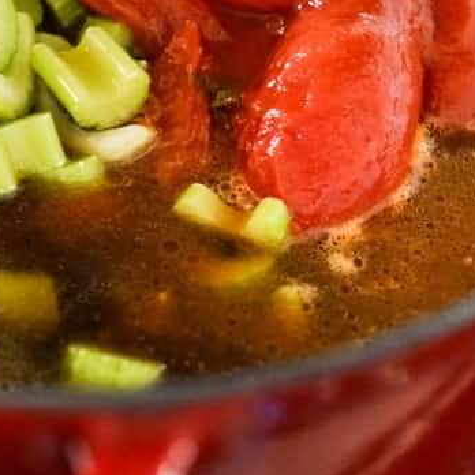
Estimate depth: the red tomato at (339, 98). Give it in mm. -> about 622 mm
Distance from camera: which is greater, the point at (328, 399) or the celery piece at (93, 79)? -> the celery piece at (93, 79)
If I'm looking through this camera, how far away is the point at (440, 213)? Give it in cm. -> about 62.7 cm
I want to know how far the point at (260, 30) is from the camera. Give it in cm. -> about 65.6 cm
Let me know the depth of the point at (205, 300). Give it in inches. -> about 23.7 in
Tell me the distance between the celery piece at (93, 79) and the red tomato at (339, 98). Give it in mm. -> about 63 mm
